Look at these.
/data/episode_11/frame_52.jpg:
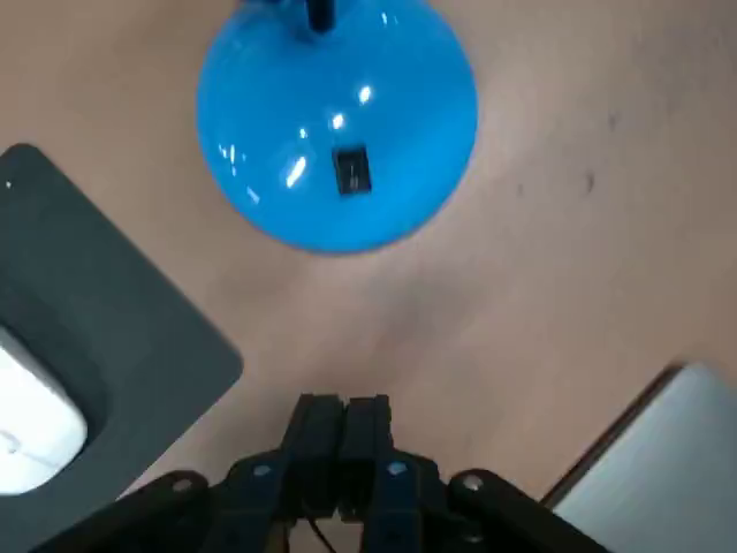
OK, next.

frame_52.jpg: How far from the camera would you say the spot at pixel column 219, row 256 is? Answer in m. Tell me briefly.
Approximately 0.225 m.
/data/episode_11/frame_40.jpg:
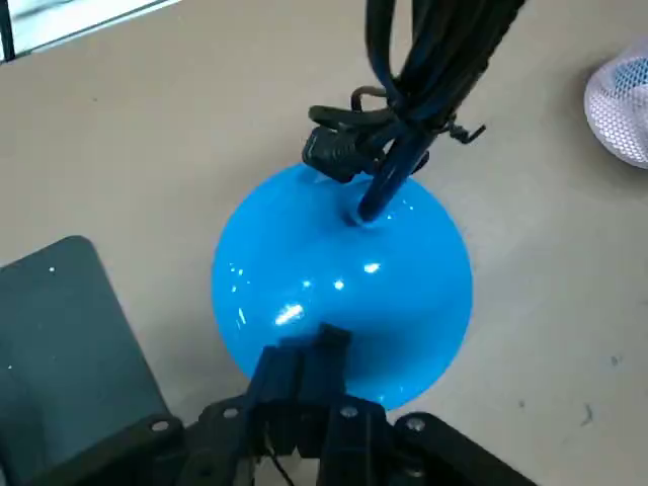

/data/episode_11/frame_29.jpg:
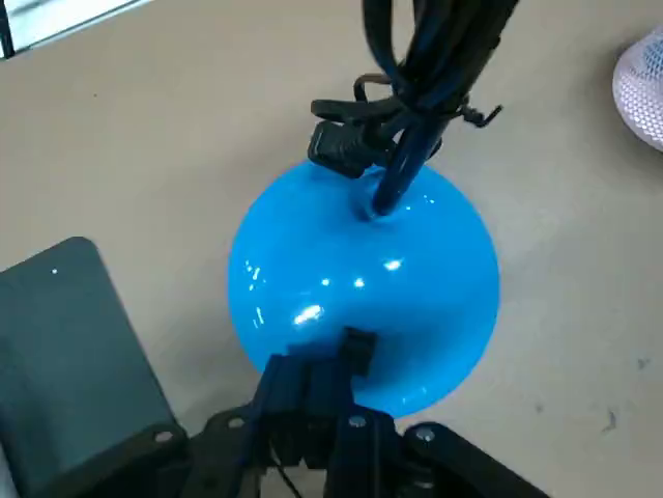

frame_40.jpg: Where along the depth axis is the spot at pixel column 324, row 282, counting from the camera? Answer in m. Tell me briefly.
Depth: 0.204 m.
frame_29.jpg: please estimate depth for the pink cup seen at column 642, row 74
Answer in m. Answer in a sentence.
That's 0.231 m.
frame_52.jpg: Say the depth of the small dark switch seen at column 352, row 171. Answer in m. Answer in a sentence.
It's roughly 0.213 m from the lens.
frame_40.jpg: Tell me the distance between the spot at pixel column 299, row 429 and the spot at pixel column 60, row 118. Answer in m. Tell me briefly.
Close to 0.227 m.
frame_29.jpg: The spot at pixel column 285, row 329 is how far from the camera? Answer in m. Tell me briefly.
Roughly 0.197 m.
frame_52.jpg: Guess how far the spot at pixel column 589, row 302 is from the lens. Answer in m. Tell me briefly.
Around 0.230 m.
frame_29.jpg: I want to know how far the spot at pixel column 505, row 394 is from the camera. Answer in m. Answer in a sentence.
It's roughly 0.203 m from the lens.
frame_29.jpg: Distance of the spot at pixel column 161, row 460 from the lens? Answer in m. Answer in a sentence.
It's 0.089 m away.
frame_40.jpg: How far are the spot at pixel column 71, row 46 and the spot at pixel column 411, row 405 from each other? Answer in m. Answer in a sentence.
The distance is about 0.289 m.
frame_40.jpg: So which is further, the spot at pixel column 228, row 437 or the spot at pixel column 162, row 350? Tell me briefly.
The spot at pixel column 162, row 350.
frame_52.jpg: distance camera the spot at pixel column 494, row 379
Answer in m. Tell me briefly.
0.229 m, roughly.
